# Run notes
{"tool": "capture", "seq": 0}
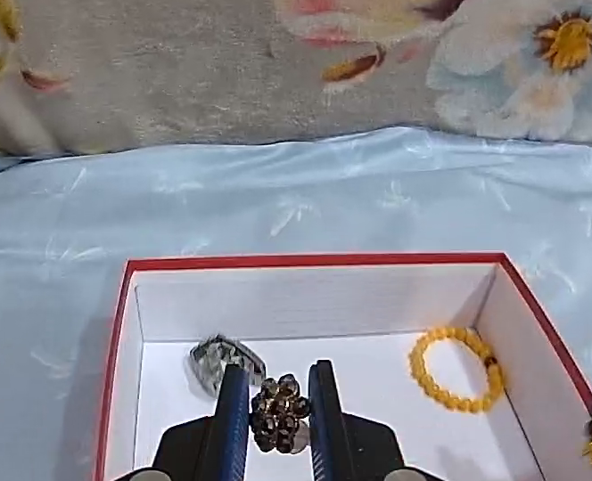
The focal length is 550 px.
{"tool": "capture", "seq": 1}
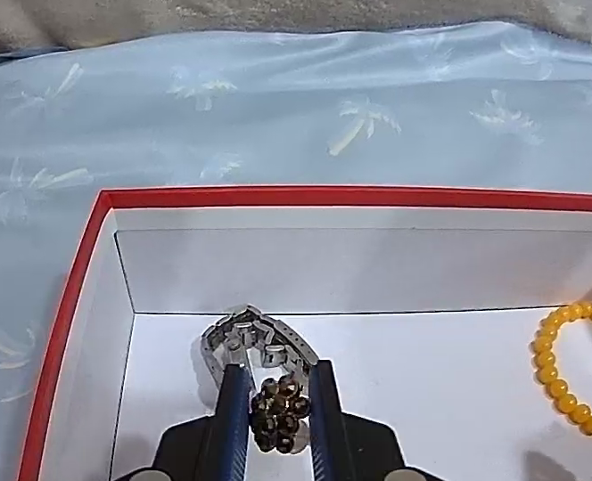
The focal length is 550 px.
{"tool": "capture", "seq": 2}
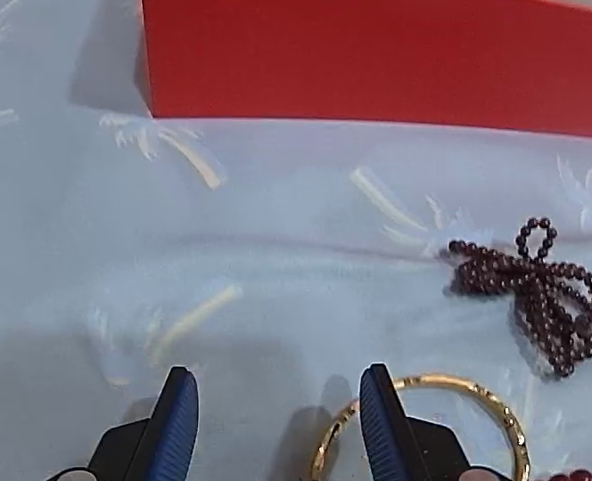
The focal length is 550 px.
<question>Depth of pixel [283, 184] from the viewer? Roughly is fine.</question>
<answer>0.19 meters.</answer>
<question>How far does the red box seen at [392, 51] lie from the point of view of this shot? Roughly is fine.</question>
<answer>0.18 meters.</answer>
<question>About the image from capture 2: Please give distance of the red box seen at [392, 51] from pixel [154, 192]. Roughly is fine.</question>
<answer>0.10 meters.</answer>
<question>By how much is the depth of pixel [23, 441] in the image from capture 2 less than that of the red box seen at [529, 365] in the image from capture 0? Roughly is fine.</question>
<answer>0.17 meters.</answer>
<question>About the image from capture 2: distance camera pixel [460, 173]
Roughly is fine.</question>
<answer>0.20 meters.</answer>
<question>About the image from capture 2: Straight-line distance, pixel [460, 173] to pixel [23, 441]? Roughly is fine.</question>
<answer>0.17 meters.</answer>
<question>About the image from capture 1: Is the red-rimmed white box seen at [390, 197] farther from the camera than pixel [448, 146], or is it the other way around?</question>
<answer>Pixel [448, 146].</answer>
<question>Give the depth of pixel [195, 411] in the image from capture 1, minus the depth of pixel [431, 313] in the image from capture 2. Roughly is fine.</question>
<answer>0.03 meters.</answer>
